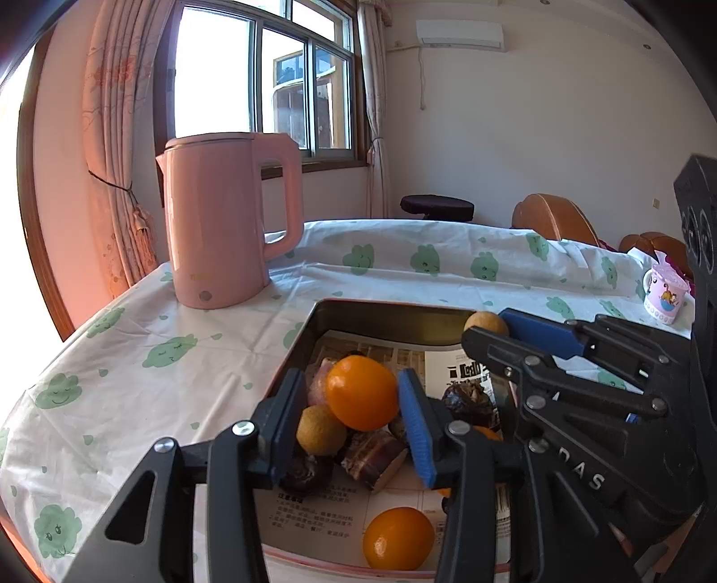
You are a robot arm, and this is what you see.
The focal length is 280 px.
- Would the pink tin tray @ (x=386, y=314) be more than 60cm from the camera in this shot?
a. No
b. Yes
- a
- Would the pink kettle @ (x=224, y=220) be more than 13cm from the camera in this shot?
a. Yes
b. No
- a
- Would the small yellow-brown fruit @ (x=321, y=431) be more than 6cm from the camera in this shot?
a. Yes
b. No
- a
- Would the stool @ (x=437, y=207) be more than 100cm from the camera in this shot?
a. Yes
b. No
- a
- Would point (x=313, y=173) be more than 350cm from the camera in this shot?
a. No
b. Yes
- a
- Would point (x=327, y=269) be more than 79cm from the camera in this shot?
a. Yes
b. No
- b
